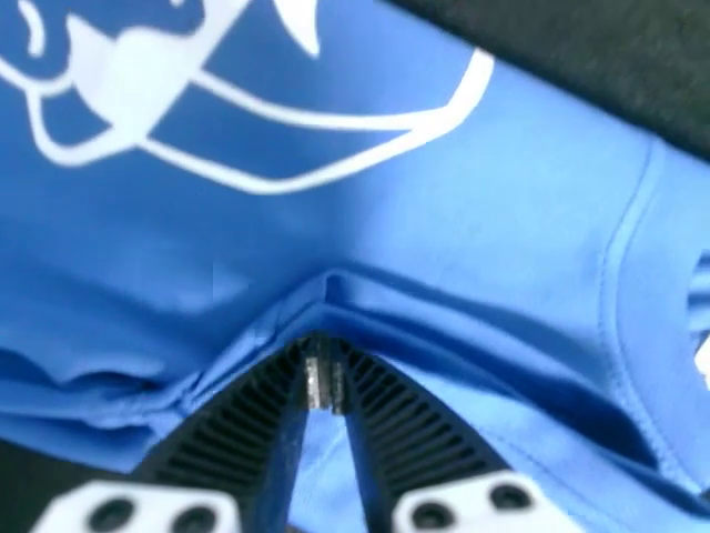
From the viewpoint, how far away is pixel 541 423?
0.138 metres

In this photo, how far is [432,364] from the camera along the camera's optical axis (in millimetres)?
136

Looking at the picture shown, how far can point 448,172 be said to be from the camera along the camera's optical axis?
5.30 inches

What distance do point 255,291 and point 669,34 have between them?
125 millimetres

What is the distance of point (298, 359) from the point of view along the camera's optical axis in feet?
0.386

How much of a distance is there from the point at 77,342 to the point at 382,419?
0.298 feet

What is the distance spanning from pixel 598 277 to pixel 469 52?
0.069 metres

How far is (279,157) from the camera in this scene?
0.444 feet

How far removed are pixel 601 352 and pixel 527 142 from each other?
6.1cm

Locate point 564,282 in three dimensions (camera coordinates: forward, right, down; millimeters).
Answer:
(137, 58, 6)

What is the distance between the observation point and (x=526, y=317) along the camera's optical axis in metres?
0.138

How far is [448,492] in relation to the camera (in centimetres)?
7.7

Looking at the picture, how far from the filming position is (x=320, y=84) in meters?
0.129

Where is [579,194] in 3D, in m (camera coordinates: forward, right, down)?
(0.135, 0.061, -0.017)

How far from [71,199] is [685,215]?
6.45 inches

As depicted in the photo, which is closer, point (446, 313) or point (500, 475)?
point (500, 475)

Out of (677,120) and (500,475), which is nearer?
(500,475)

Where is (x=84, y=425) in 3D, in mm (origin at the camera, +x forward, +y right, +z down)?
(144, -75, 47)

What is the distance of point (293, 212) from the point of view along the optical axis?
5.40 inches

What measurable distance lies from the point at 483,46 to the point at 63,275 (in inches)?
4.99
